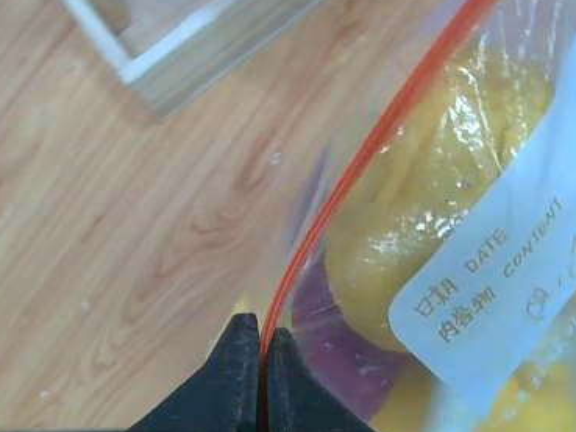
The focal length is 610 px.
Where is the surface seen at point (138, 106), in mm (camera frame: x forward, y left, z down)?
(465, 114, -82)

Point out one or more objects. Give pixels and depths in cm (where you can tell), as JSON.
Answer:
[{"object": "white label", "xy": [537, 212], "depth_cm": 15.9}, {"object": "orange-red zipper", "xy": [392, 113]}]

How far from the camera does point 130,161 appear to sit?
17.61 inches

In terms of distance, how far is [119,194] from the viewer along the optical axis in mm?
439

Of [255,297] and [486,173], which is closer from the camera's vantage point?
[486,173]

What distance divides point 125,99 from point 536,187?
37.4 centimetres

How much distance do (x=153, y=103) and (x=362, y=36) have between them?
0.508 feet

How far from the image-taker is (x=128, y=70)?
0.411m

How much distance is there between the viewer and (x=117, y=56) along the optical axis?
41.9cm

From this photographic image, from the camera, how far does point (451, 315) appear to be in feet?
0.515

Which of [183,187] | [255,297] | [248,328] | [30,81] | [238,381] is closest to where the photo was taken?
[238,381]

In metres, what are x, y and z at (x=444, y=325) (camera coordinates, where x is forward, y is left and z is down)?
(0.157, -0.040, 0.028)

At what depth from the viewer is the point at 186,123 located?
44.8 centimetres

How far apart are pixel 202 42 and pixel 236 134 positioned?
0.066 m

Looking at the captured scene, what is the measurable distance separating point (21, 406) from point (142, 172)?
0.595 feet

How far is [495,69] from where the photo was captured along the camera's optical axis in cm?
15.9

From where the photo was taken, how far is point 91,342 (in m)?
0.398

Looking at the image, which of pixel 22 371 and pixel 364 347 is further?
pixel 22 371
